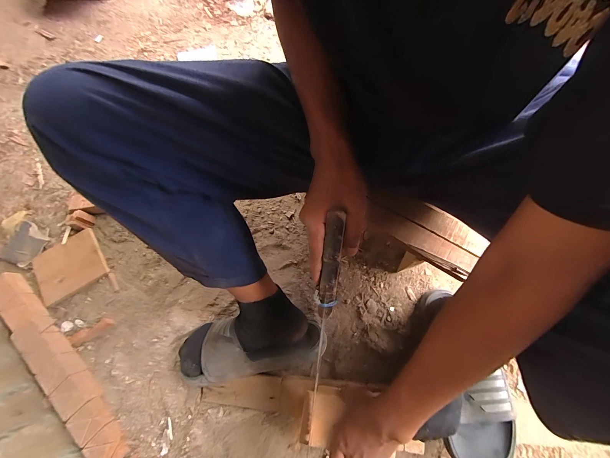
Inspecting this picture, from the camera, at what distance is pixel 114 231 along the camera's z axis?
63.4 centimetres

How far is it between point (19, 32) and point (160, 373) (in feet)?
4.00

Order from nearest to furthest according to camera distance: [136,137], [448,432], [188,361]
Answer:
[136,137], [448,432], [188,361]

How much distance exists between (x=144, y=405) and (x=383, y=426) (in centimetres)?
45.2

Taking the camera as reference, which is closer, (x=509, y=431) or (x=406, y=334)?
(x=509, y=431)

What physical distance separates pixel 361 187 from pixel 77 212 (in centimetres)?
67.2

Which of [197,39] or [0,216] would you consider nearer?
[0,216]

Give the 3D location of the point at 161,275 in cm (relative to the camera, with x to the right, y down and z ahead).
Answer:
(-31.7, 10.2, 58.9)

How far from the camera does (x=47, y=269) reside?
0.58m

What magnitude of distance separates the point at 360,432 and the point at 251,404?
0.23 metres

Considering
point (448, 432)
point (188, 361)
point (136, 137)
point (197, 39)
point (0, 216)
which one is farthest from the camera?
point (197, 39)

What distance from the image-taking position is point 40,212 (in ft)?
2.10

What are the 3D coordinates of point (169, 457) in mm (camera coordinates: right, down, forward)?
(-242, 408, 477)

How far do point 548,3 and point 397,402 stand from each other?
354 millimetres

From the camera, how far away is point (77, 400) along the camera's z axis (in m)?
0.47

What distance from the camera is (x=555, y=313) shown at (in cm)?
19.1

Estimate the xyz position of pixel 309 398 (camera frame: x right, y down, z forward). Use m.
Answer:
(0.007, 0.255, 0.400)

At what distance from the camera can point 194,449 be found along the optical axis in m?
0.48

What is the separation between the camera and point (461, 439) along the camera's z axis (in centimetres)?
41.4

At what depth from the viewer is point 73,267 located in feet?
1.93

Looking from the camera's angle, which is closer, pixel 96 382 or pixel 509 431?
pixel 509 431

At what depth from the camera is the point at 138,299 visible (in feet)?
1.90

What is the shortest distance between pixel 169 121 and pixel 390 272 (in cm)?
46.1
